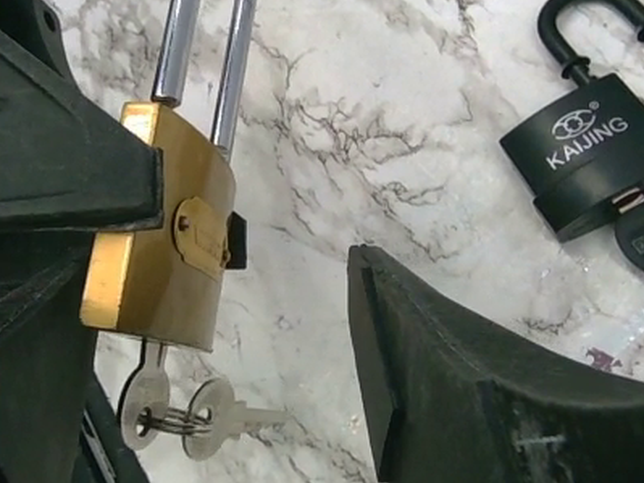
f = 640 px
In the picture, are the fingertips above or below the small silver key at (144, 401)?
Above.
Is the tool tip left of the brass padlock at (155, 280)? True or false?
False.
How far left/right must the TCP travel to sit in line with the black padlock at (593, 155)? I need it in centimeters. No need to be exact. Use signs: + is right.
14
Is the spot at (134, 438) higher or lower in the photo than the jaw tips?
Lower.
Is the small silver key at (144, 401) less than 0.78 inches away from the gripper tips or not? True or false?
False.
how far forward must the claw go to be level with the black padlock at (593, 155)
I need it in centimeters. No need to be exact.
8
